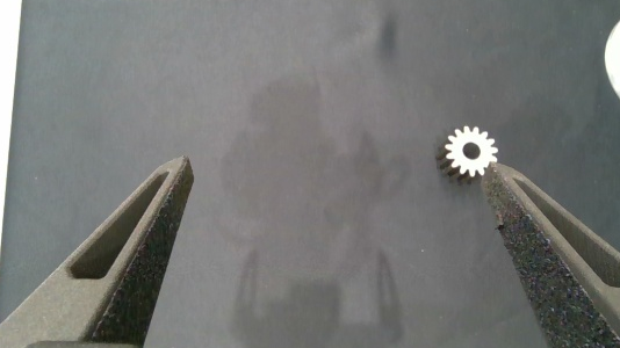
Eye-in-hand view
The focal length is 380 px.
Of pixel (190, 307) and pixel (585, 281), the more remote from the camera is pixel (190, 307).
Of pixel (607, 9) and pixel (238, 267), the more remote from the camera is pixel (607, 9).
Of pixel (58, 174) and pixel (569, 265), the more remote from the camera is pixel (58, 174).
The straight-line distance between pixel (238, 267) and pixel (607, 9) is 0.43 m.
